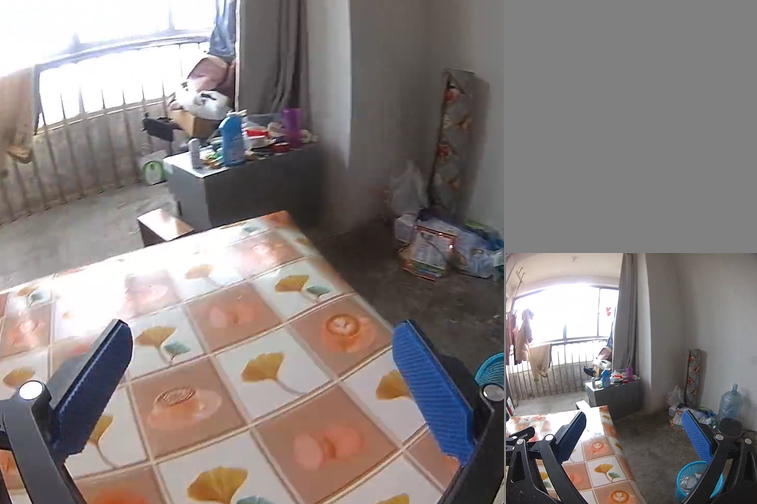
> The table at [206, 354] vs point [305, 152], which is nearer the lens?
The table at [206, 354]
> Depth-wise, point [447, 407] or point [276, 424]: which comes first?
Point [447, 407]
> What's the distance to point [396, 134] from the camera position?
1.38 m
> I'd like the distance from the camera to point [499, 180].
1.20 m
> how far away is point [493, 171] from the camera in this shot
1.21 m
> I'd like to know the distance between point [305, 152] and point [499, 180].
0.97 m
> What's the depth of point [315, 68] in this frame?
1.29 m
